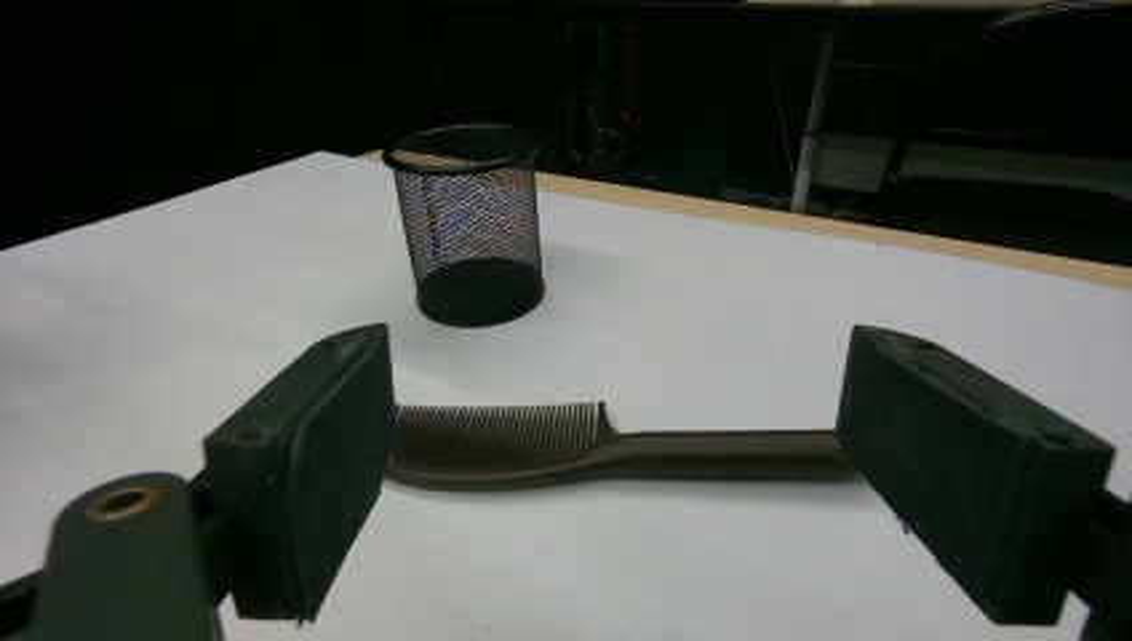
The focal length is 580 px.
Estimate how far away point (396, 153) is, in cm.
32.8
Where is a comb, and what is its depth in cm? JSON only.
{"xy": [535, 447], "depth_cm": 24.8}
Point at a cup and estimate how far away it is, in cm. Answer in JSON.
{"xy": [457, 276], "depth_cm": 33.0}
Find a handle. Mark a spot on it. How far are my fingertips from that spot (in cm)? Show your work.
Where the fingertips would meet: pixel (610, 353), depth ≈ 11.2 cm
Handle: pixel (783, 455), depth ≈ 22.7 cm
Forward = object depth − fingertip depth = 22.7 − 11.2 = 11.5 cm
Right of the fingertips ≈ 7.7 cm
Down from the fingertips ≈ 4.7 cm
Total distance = √(forward² + right² + down²) = √(11.5² + 7.7² + 4.7²) = 14.6 cm
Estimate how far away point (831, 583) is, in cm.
19.7
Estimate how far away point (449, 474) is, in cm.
23.6
